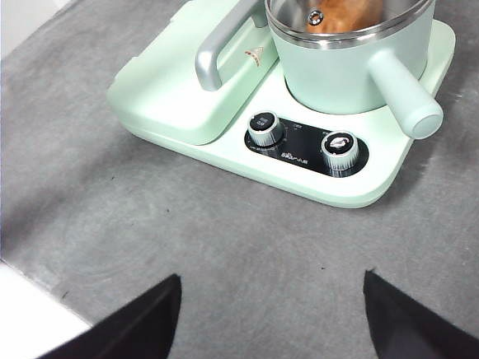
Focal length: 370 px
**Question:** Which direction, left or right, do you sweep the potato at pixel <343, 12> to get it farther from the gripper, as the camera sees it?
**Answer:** Right.

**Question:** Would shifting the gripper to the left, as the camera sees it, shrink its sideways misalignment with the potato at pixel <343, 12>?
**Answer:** No.

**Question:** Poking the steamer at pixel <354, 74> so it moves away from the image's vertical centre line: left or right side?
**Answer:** Left.

